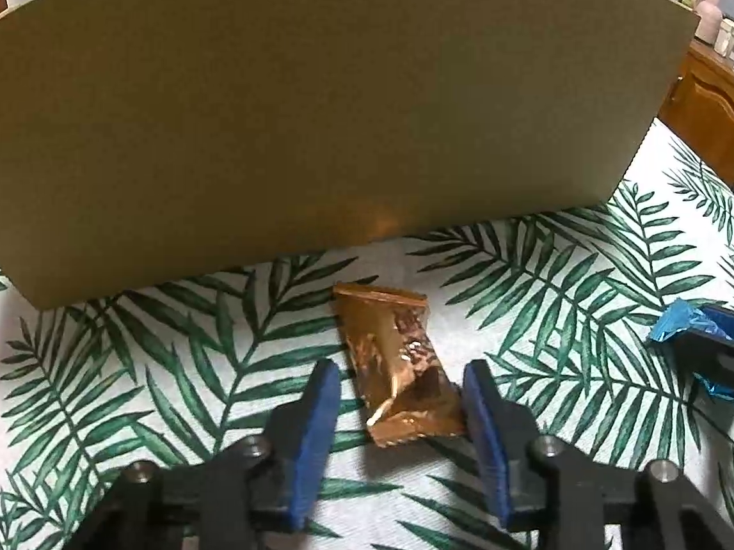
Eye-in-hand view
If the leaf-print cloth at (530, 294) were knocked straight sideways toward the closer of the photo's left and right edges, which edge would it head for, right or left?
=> right
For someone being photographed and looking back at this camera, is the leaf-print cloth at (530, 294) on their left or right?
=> left
